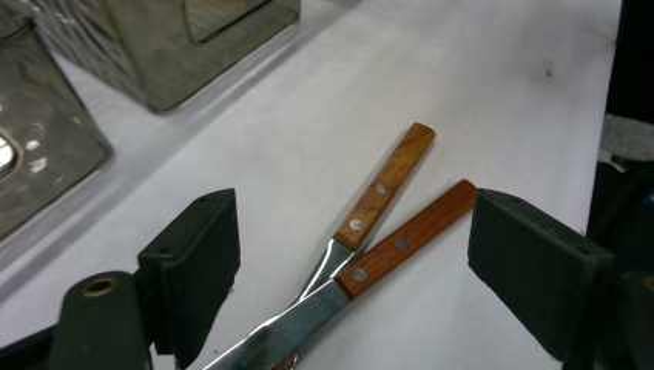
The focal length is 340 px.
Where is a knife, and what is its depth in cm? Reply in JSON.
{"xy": [284, 332], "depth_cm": 13.4}
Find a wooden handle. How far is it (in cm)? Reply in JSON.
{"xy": [407, 239], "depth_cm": 16.1}
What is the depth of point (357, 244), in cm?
15.8
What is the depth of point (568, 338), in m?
0.07
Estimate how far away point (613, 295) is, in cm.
6.3
